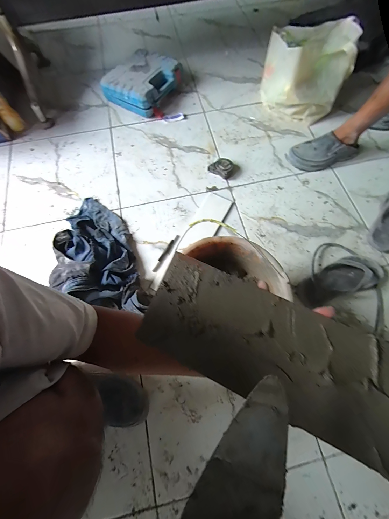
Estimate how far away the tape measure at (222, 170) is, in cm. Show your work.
Endpoints: (209, 164), (232, 175)
True size ≈ 9.3 cm
Apparent size = √((232 - 209)² + (175 - 164)²) = 25 px
Focal length ≈ 210 px
Depth = focal length · true size / apparent size = 210 · 9.3 / 25 = 78.1 cm
